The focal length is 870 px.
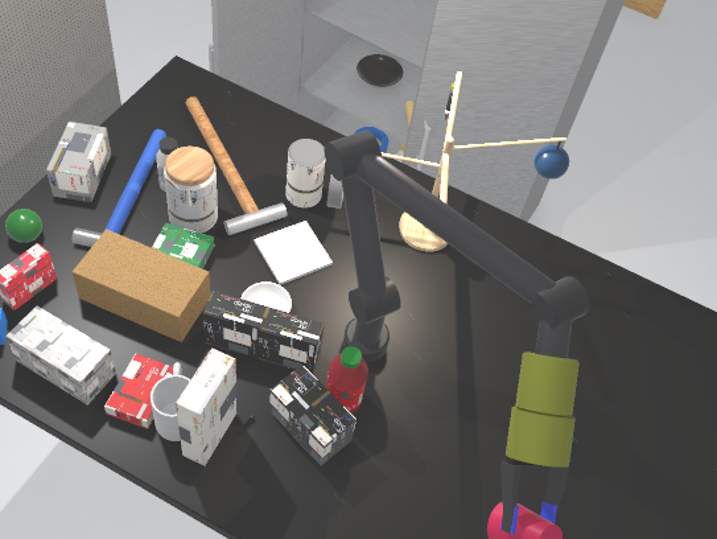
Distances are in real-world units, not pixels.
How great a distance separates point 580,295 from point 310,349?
427 millimetres

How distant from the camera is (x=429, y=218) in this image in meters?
1.177

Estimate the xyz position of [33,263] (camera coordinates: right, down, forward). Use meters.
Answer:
(-0.510, -0.010, 1.388)

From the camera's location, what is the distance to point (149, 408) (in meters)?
1.318

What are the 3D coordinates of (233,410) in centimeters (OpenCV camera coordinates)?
(-18.8, 21.1, 132.6)

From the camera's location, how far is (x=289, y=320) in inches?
53.19

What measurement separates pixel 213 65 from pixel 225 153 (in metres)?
0.474

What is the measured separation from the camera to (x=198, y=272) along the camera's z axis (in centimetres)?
140.6

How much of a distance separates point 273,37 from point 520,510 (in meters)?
1.379

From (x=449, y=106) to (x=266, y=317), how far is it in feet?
1.665

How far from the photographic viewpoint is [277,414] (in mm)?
1340

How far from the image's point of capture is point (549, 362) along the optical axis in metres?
1.123

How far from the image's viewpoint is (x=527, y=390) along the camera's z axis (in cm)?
113.5

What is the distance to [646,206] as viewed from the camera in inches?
104.41
